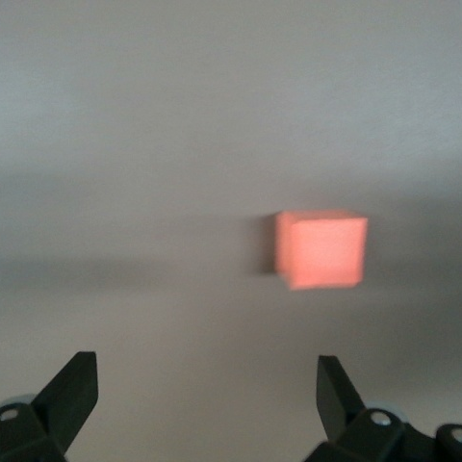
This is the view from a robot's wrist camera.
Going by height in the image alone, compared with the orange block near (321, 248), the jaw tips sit lower.
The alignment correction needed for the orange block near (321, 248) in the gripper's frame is 9 centimetres to the right and 4 centimetres up.
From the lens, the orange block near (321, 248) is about 32 centimetres away.
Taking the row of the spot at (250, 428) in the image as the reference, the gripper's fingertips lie above it.
